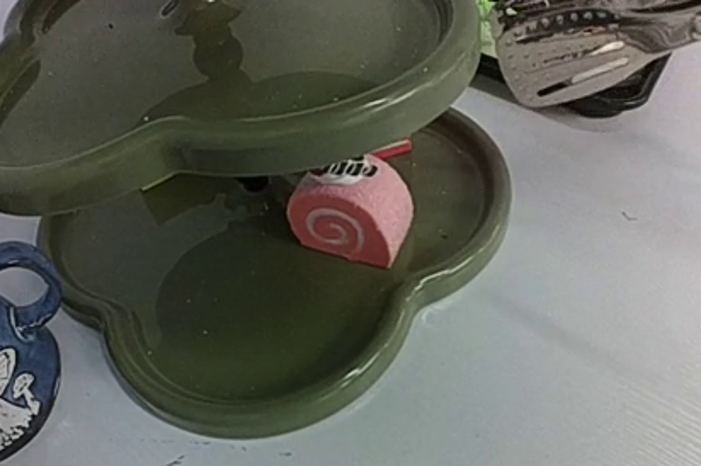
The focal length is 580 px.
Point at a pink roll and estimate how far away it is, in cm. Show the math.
Location: (349, 210)
Endpoints: (297, 188), (410, 224)
Apparent size = √((410 - 297)² + (224 - 188)²) = 119 px
True size ≈ 6.0 cm
Depth = focal length · true size / apparent size = 580 · 6.0 / 119 = 29.2 cm
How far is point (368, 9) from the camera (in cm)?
20.6
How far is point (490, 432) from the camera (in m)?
0.251
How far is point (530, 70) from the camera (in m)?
0.227
